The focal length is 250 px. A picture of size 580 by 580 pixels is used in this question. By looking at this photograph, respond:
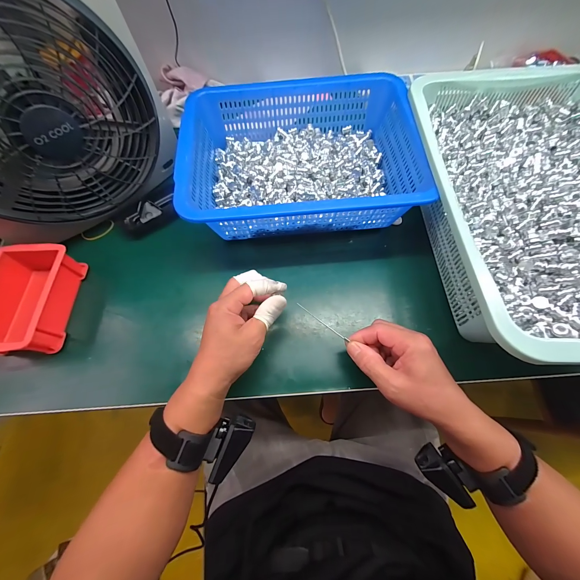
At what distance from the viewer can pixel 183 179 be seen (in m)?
0.335

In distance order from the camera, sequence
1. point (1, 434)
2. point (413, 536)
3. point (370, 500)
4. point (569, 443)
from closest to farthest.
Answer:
point (413, 536) → point (370, 500) → point (1, 434) → point (569, 443)

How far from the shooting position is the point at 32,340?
1.021 ft

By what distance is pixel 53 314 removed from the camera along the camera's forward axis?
345 millimetres

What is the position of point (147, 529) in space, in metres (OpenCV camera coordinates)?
(-0.130, 0.219, 0.232)

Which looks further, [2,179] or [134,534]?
[2,179]

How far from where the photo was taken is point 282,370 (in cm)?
34.0

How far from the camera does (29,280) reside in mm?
397

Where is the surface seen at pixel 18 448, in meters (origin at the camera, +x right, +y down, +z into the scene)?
(-1.122, 0.653, 1.047)

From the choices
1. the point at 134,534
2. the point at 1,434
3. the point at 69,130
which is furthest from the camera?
the point at 1,434

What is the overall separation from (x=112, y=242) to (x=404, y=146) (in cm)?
49.4

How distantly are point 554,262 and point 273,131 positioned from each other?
457 mm

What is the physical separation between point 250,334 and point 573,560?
14.27 inches

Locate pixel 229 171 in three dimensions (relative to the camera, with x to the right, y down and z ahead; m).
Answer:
(-0.100, -0.195, 0.418)

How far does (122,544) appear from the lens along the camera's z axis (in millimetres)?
223

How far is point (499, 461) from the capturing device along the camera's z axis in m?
0.239

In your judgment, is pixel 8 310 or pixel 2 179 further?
pixel 8 310

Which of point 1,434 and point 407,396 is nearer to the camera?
point 407,396

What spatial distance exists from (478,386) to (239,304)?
52.71 inches

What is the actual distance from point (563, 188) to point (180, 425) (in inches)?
21.63

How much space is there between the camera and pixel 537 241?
30.1cm

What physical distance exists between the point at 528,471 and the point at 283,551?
302 millimetres

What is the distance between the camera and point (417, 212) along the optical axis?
42.9 cm
